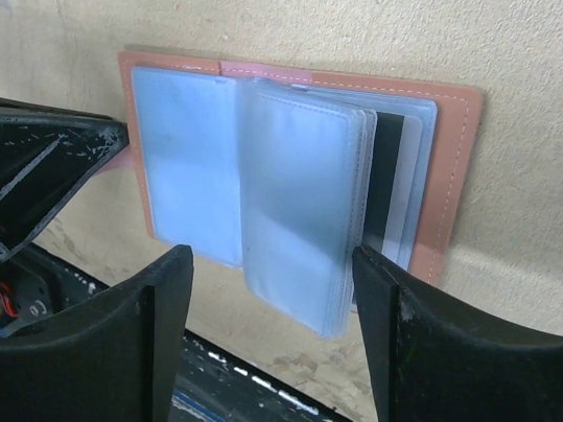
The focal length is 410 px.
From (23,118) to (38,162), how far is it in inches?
0.77

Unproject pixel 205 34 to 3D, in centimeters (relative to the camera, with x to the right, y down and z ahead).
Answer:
(-3.2, -7.4, 17.1)

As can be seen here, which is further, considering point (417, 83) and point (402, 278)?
point (417, 83)

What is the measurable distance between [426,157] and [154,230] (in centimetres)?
15.6

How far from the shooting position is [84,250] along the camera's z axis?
11.36 inches

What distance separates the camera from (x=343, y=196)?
5.69 inches

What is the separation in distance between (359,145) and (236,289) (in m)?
0.124

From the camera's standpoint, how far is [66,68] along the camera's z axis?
0.219 m

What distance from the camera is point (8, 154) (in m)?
0.165

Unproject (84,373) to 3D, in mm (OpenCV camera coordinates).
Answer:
(-32, 26, 66)

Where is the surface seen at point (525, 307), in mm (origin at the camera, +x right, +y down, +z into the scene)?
(93, 37, 155)

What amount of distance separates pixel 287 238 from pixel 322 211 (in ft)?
0.074

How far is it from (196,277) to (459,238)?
0.484 feet

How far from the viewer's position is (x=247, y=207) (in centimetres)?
17.9

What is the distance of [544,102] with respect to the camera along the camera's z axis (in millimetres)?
126

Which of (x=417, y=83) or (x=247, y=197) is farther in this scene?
(x=247, y=197)

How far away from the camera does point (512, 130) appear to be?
0.436 ft

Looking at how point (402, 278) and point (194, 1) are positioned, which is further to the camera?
point (194, 1)

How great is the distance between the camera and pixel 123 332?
8.2 centimetres

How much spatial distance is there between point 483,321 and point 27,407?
79 mm

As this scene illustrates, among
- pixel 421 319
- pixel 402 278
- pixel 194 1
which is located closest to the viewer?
pixel 421 319

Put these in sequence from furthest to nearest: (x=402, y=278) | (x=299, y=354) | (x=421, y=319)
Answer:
(x=299, y=354), (x=402, y=278), (x=421, y=319)

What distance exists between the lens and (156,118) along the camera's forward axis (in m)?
0.195
